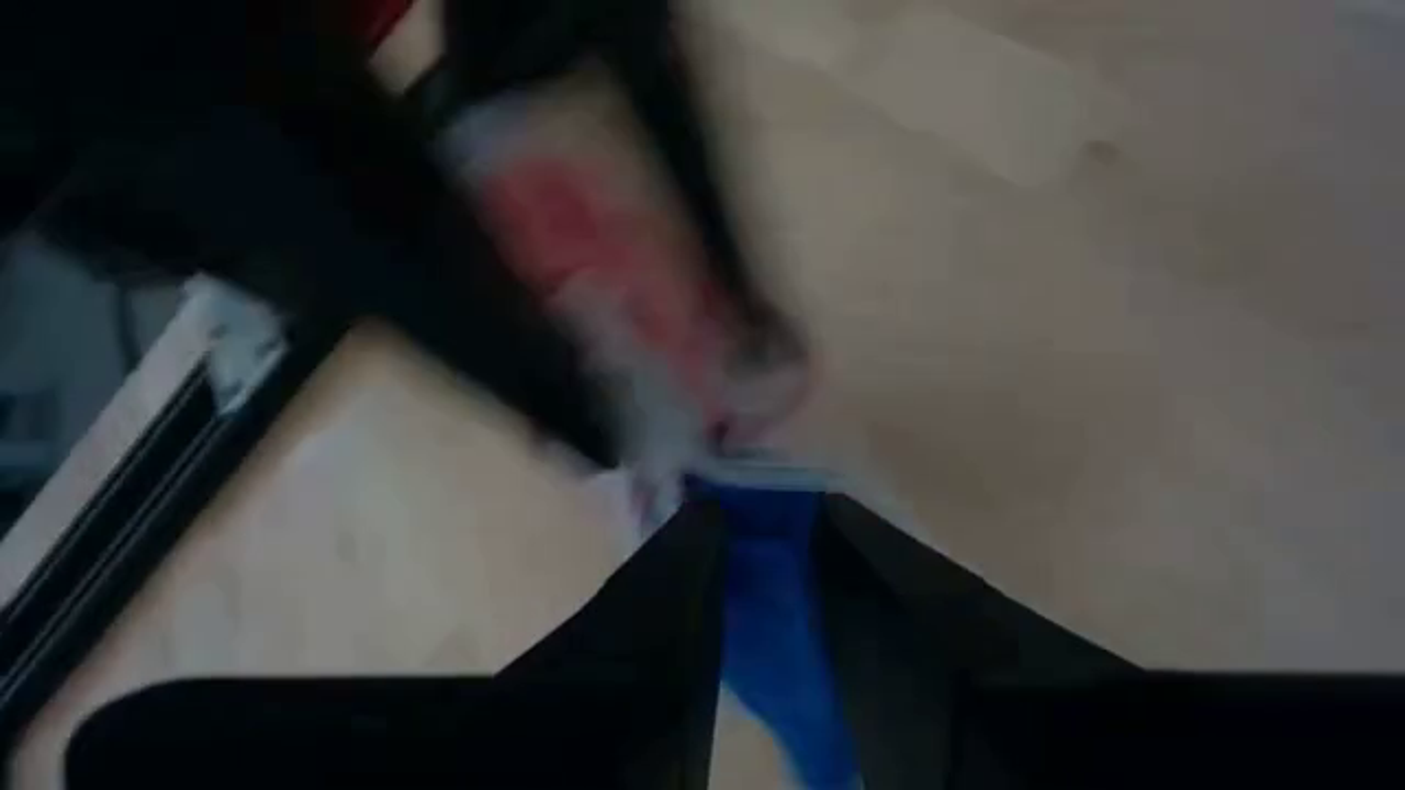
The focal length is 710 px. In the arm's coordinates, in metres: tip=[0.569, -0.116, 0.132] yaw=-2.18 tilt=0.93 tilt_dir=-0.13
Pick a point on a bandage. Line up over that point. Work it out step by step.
Bandage: pixel (769, 604)
Going straight down, the gripper lands at: (773, 524)
Gap right in the image ≈ -0.002 m
Gap up in the image ≈ -0.011 m
Image right, in the arm's axes = (cos(yaw), sin(yaw)) = (cos(-2.18), sin(-2.18)) = (-0.572, -0.820)
Image up, in the arm's axes = (-sin(yaw), cos(yaw)) = (0.820, -0.572)
Move = gap right × image right + gap up × image up = -0.002 × (-0.572, -0.820) + (-0.011) × (0.820, -0.572) = (-0.008, 0.008) m
Goal = tip + move = (0.569, -0.116) + (-0.008, 0.008) = (0.561, -0.108) m
Length of the move = √((-0.008)² + 0.008²) = 0.011 m
Lined up before moving (within 0.02 m)? 0.011 < 0.02, so yes
